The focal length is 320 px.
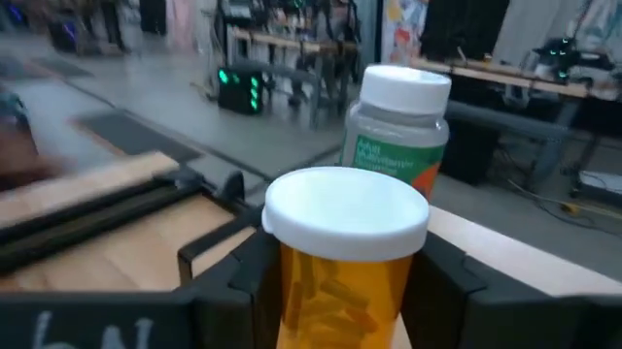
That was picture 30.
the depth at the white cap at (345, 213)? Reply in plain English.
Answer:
The white cap at (345, 213) has a depth from the camera of 0.08 metres.
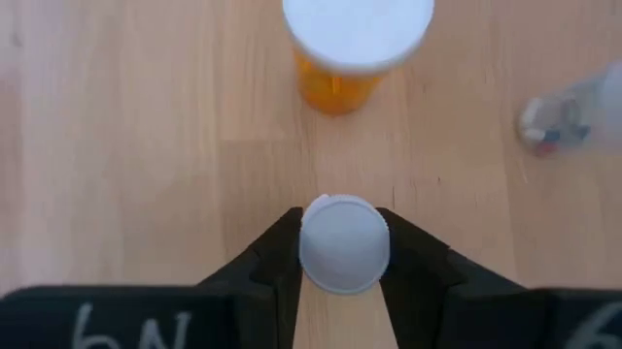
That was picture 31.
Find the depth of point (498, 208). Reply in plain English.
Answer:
Seen from the camera, point (498, 208) lies at a depth of 0.15 metres.
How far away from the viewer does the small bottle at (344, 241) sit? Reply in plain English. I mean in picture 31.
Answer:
The depth of the small bottle at (344, 241) is 0.09 metres.
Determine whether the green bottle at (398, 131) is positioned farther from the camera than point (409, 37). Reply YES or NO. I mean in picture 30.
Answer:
NO
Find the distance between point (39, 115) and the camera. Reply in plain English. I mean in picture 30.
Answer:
Point (39, 115) sits 2.56 metres from the camera.
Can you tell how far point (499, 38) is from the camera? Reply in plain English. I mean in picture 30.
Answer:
Seen from the camera, point (499, 38) lies at a depth of 2.35 metres.
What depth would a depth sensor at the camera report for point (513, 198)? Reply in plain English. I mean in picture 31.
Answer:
The distance from the camera to point (513, 198) is 0.15 metres.
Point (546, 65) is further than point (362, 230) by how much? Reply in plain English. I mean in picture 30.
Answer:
Point (546, 65) is more remote from the camera than point (362, 230) by 1.87 metres.
